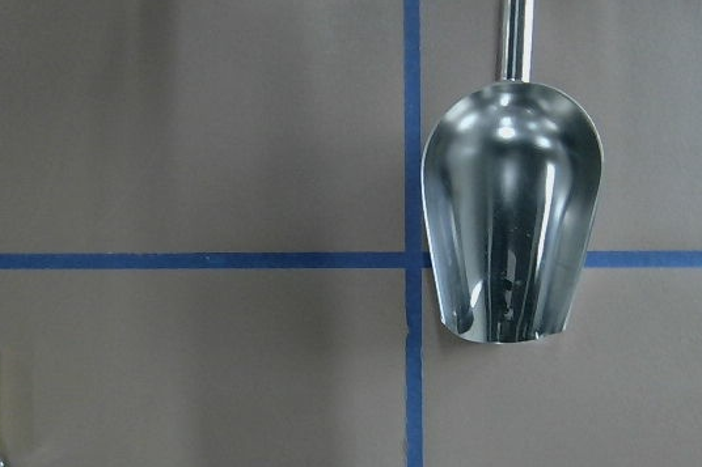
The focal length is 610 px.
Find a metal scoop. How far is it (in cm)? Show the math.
Location: (511, 155)
Edges: (431, 134), (596, 134)
Size in the image = 596 - 431 = 165 px
Real size ≈ 8.7 cm
Distance = focal length × real size / size in the image = 610 × 8.7 / 165 = 32.2 cm
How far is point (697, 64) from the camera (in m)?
0.36
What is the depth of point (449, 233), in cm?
33.9
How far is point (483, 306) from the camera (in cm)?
34.3
